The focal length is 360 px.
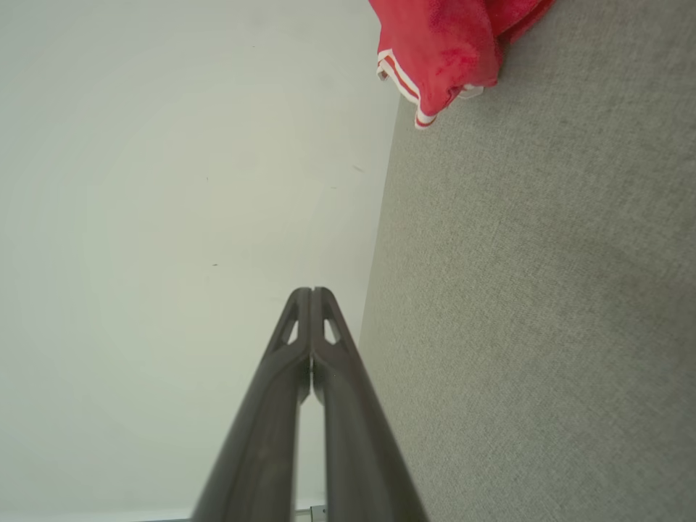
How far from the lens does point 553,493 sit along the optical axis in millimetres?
161

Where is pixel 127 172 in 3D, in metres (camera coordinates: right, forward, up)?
(-0.320, 0.492, 0.129)

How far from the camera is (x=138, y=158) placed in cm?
48.7

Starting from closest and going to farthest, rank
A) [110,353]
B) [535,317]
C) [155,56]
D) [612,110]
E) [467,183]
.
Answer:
[612,110]
[535,317]
[467,183]
[155,56]
[110,353]

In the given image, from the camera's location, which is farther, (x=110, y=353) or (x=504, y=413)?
(x=110, y=353)

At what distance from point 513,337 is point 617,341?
2.21 inches

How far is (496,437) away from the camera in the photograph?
19.9cm

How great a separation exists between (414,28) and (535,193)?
9.2cm

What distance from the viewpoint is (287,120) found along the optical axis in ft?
1.66

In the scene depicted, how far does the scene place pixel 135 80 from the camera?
44.2 centimetres

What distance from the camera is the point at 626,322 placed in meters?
0.13

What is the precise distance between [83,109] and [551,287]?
563 mm

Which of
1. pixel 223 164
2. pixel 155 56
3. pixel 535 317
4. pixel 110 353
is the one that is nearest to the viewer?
pixel 535 317

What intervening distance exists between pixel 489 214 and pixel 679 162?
0.10 metres

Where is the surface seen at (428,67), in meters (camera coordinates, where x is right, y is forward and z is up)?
(0.035, 0.158, 0.085)

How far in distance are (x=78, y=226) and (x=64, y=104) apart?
0.18m

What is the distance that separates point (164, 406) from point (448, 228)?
2.250 feet

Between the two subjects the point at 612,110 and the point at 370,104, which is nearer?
the point at 612,110

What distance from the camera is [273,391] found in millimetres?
69

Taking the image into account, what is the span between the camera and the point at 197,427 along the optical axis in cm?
72.3

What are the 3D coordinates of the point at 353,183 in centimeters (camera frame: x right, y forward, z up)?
(0.7, 56.6, 12.3)

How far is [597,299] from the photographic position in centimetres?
14.1

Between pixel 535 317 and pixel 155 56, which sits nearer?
pixel 535 317
